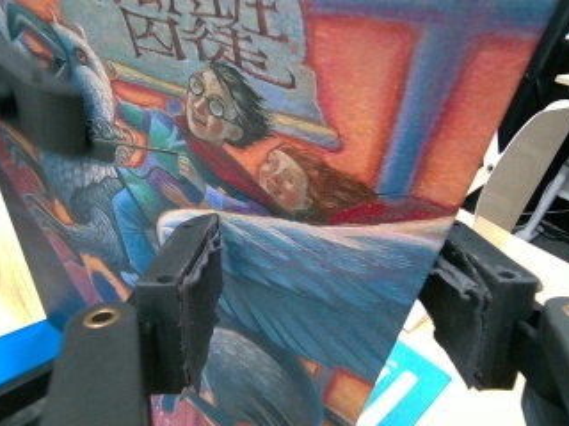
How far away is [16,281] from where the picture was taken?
27.2 cm

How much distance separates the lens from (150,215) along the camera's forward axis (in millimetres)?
122

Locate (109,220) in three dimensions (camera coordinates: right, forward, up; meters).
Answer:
(-0.058, 0.129, -0.003)

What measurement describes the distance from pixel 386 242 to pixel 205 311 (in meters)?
0.039

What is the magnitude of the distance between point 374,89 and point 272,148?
0.027 metres

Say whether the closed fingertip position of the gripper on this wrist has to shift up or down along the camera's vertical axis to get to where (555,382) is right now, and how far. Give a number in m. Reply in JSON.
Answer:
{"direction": "down", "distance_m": 0.020}

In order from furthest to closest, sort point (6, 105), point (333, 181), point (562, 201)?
point (562, 201) → point (6, 105) → point (333, 181)

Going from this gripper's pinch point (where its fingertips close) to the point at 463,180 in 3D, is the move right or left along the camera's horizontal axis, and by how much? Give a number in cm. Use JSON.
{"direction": "right", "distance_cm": 2.0}

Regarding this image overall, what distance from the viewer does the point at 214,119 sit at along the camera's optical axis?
0.093 m

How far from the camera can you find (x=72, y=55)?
107 millimetres

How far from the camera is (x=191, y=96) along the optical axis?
0.093m

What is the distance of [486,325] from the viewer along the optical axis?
0.069m

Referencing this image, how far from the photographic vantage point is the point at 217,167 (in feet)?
0.326

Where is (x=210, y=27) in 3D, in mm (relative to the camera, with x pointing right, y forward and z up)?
(-16, 82, 40)

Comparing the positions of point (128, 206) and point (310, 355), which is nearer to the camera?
point (310, 355)

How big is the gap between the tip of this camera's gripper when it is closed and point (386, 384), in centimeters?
13.3

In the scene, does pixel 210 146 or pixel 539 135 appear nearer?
pixel 210 146

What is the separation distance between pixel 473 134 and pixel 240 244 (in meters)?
0.054

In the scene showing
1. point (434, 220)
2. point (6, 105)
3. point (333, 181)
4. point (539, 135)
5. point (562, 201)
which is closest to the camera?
point (434, 220)

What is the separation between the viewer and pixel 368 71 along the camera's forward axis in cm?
7.0

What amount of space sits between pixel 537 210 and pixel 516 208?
176.1 cm

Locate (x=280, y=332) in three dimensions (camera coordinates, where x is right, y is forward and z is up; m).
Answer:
(-0.001, 0.099, -0.031)

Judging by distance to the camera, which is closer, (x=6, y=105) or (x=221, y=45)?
(x=221, y=45)

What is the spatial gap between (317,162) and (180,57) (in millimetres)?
40

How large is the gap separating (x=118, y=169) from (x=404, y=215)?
0.090 meters

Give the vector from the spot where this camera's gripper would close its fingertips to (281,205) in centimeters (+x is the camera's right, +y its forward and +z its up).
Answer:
(-1.0, -1.7, 0.9)

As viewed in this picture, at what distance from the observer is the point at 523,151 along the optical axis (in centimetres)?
24.7
